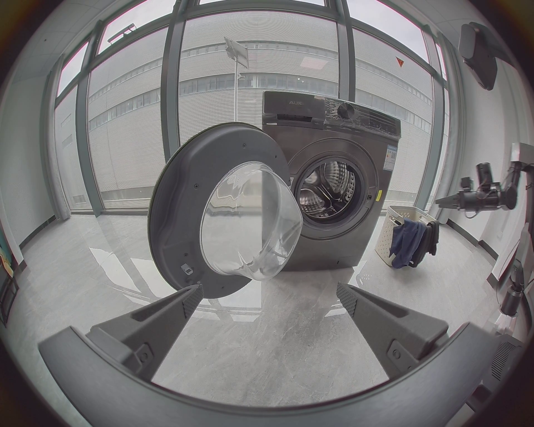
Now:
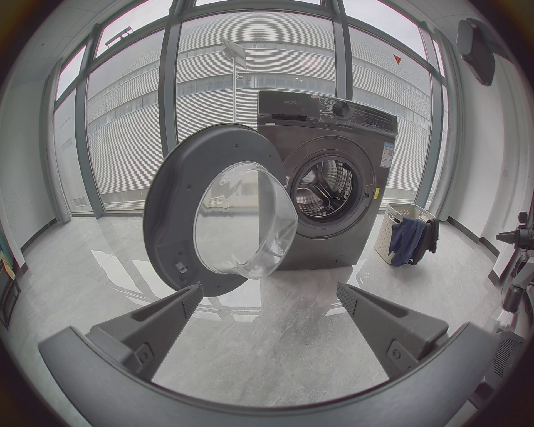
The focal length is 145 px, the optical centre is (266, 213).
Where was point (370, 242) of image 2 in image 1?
[370, 244]
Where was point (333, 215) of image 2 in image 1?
[335, 217]
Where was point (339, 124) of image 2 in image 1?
[343, 126]
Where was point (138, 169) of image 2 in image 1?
[139, 168]
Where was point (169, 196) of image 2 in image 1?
[176, 195]
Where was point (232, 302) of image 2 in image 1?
[232, 302]
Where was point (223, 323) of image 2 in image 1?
[225, 323]
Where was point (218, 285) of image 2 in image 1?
[222, 287]
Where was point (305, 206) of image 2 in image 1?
[307, 207]
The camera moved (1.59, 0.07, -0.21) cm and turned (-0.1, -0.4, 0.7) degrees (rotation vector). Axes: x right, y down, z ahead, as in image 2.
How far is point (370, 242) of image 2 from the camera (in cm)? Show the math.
Same point in image 1: (370, 244)
Lens distortion: too large to triangulate
Estimated depth ≈ 98.3 cm
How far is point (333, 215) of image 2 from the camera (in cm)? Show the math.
Same point in image 1: (335, 217)
Lens distortion: small
Corrected for the turn = (335, 217) rotated by (0.1, 0.4, -0.7) degrees = (336, 216)
Disparity in x = 336 − 333 = 3 px, too small to triangulate
Estimated depth ≈ 63.6 cm
